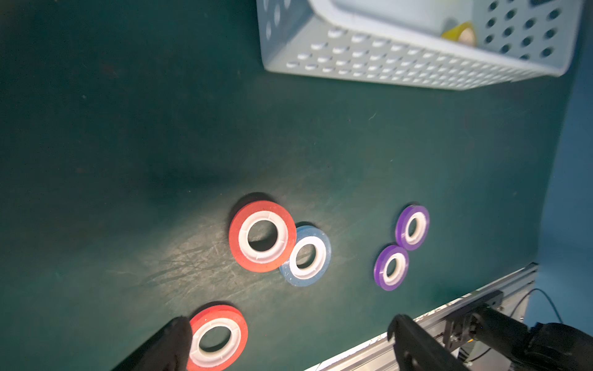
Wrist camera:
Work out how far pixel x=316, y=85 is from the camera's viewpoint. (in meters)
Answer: 0.173 meters.
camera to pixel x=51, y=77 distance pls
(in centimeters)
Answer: 10.5 centimeters.
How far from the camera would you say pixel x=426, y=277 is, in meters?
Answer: 0.307 meters.
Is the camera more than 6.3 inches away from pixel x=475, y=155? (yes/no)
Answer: Yes.
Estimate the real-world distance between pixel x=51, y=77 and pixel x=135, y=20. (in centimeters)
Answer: 5.0 centimeters.
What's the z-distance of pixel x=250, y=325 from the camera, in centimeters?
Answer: 18.5 centimeters.
